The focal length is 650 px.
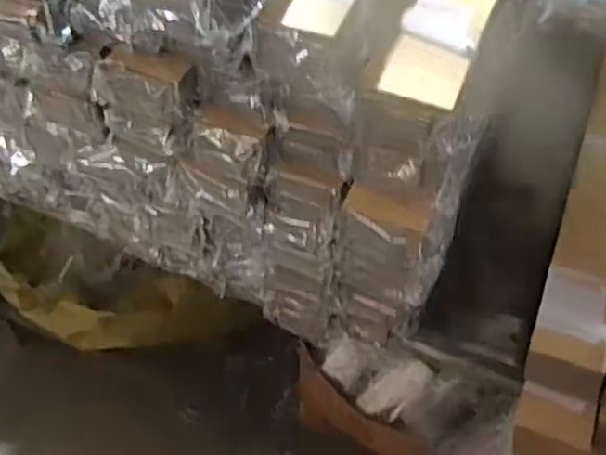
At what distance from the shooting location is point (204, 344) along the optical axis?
171.0cm

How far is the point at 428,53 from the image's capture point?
604 mm

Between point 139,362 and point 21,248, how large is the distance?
402 millimetres

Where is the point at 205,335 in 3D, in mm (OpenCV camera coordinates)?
(-241, 270, 1699)

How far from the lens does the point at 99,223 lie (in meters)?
0.993

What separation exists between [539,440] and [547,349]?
127 mm

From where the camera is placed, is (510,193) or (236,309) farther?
(236,309)

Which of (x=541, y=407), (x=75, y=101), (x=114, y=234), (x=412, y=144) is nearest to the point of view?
(x=412, y=144)

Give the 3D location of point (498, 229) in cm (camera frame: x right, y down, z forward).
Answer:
(35.2, 0.4, 113.9)

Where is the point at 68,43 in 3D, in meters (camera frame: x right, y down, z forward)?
(-0.228, -0.182, 0.647)

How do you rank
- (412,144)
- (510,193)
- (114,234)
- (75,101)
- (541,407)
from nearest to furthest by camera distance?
(412,144)
(75,101)
(541,407)
(114,234)
(510,193)

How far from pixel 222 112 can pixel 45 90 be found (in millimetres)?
207

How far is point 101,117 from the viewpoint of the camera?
0.713 m

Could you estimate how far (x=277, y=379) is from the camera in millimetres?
1803

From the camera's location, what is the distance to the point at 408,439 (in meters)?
1.371

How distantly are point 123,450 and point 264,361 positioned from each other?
0.396m

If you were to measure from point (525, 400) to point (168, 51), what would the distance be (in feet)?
2.004

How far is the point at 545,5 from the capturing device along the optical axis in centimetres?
146.6

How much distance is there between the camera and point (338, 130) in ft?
2.094

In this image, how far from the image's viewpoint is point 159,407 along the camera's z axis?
5.636ft

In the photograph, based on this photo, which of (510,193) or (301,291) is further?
(510,193)

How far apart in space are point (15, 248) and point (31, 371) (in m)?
0.375

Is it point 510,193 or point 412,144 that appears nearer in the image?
point 412,144
